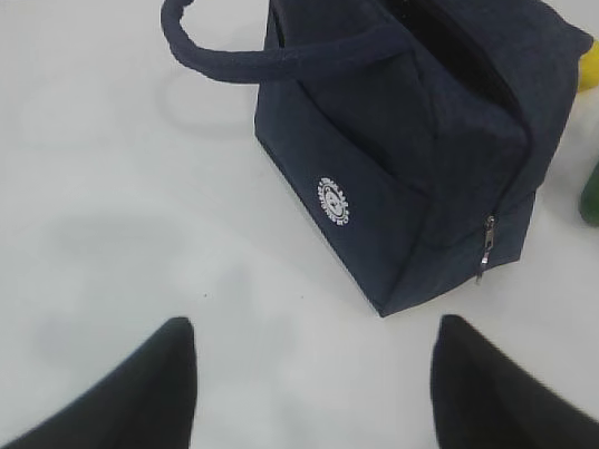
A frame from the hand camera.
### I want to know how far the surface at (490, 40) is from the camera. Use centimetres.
22cm

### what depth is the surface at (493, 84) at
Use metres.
0.23m

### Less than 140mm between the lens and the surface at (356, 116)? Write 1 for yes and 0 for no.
0

